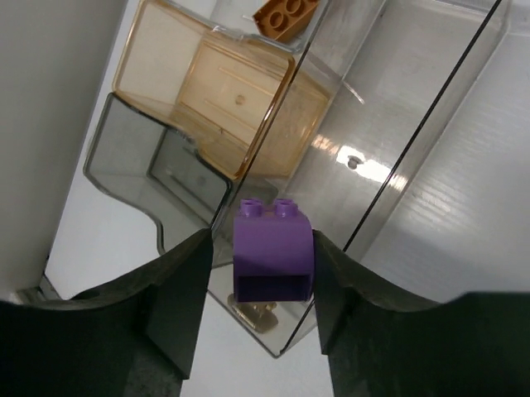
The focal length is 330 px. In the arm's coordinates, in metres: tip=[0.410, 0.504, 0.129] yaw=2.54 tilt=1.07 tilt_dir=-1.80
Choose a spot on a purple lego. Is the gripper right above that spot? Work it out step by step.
Purple lego: at (273, 249)
Going straight down, the gripper lands at: (340, 232)
Gap right in the image ≈ 0.019 m (as if seen from straight overhead; perspective puts the point's pixel left of the landing spot)
Gap up in the image ≈ -0.003 m
Image right, in the arm's axes = (cos(yaw), sin(yaw)) = (cos(2.54), sin(2.54)) = (-0.824, 0.566)
Image up, in the arm's axes = (-sin(yaw), cos(yaw)) = (-0.566, -0.824)
Move = gap right * image right + gap up * image up = 0.019 * (-0.824, 0.566) + (-0.003) * (-0.566, -0.824) = (-0.014, 0.013) m
Target = tip + move = (0.410, 0.504) + (-0.014, 0.013) = (0.396, 0.517) m
Length of the move = sqrt((-0.014)^2 + 0.013^2) = 0.019 m
Lined up (within 0.02 m)? 0.019 < 0.02, so yes
